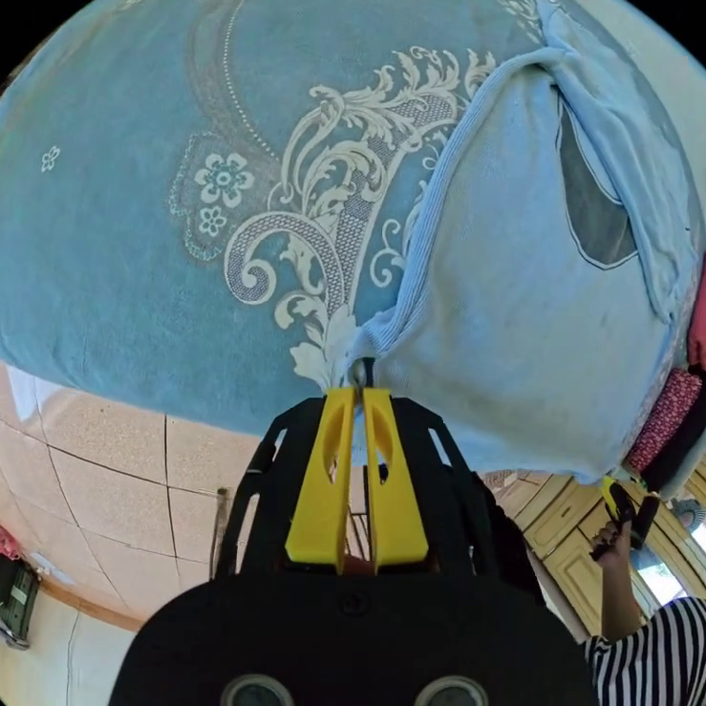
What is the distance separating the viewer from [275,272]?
18.9 centimetres

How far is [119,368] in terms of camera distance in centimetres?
17.4

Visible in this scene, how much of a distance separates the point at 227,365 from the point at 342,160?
6.99 inches

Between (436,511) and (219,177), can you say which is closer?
(436,511)

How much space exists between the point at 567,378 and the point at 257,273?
40.1cm

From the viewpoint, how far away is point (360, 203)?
0.614 feet

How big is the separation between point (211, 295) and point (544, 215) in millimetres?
322

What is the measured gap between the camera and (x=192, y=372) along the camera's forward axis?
0.194 m

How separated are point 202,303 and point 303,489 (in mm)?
166

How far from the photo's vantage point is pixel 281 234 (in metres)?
0.181

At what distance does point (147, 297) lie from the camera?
166 millimetres

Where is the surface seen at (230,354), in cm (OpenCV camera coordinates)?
(-9.6, -0.1, 19.9)

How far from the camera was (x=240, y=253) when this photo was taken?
17.8cm

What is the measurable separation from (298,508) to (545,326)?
0.329 meters

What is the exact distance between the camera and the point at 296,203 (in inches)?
6.95

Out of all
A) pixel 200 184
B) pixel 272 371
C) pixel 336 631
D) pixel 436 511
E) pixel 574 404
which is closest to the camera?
pixel 336 631

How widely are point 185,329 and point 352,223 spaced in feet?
0.481

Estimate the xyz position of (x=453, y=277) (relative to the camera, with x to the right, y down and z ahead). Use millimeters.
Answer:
(88, -69, 228)

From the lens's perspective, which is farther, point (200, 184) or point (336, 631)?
point (200, 184)

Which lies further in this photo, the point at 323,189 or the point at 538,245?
the point at 538,245

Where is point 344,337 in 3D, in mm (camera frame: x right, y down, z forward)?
(-7, -13, 218)

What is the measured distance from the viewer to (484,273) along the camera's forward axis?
235mm

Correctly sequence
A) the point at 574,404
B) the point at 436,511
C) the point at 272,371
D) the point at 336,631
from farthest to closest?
1. the point at 574,404
2. the point at 272,371
3. the point at 436,511
4. the point at 336,631
